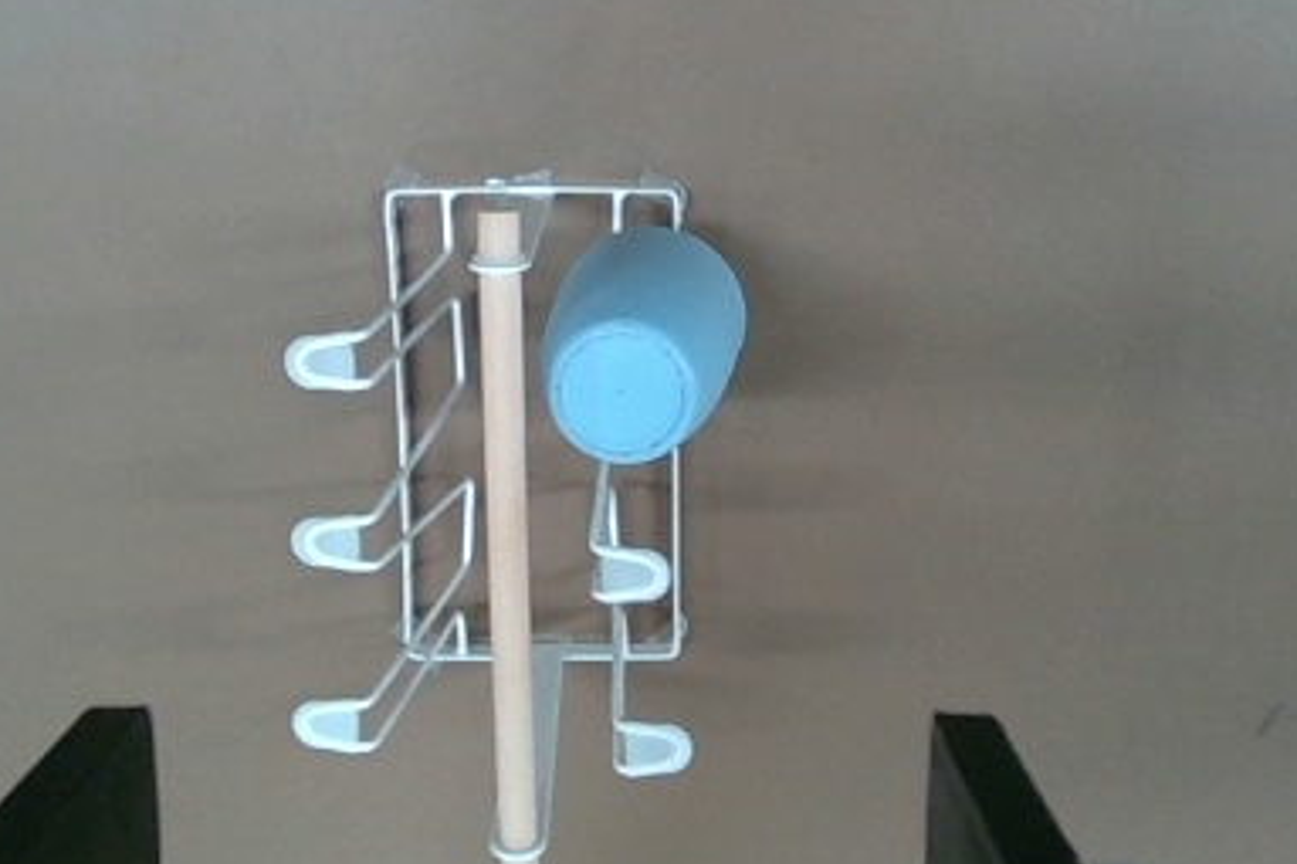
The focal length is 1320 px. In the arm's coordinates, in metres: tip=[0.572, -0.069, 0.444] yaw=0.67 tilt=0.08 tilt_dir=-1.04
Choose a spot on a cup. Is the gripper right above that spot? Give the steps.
Cup: at (638, 340)
Where the gripper would land: (602, 338)
Offset right in the picture ~ 0.012 m
Offset up in the picture ~ -0.001 m
Picture right, in the arm's axes = (cos(yaw), sin(yaw)) = (cos(0.67), sin(0.67)) = (0.784, 0.621)
Picture up, in the arm's axes = (-sin(yaw), cos(yaw)) = (-0.621, 0.784)
Move = offset right * picture right + offset up * picture up = 0.012 * (0.784, 0.621) + (-0.001) * (-0.621, 0.784) = (0.010, 0.007) m
Target = tip + move = (0.572, -0.069) + (0.010, 0.007) = (0.582, -0.062) m
Length of the move = sqrt(0.010**2 + 0.007**2) = 0.012 m
Lined up (within 0.02 m)? 0.012 < 0.02, so yes
